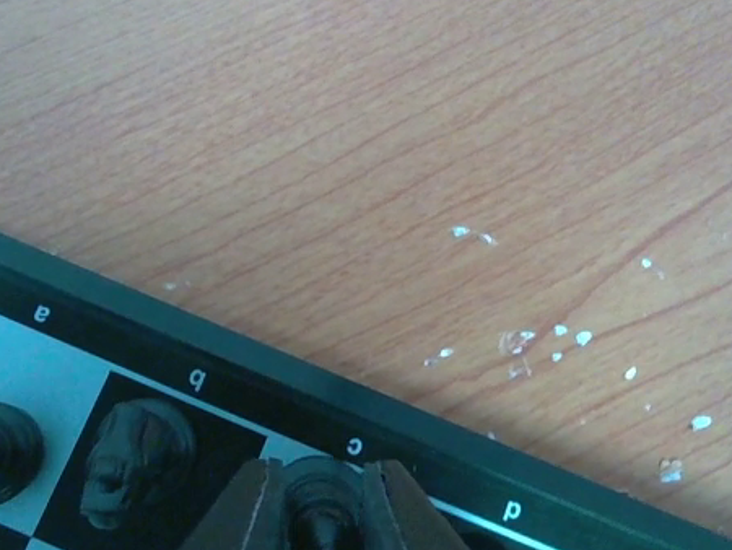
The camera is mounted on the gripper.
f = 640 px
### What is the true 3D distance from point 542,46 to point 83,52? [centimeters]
roughly 11.1 cm

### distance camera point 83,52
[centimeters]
The camera is 14.3 cm from point 83,52.

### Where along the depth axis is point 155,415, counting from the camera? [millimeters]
About 102 mm.

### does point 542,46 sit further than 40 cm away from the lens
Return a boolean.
False

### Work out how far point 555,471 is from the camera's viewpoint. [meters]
0.124 m.

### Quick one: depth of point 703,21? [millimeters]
Approximately 168 mm.

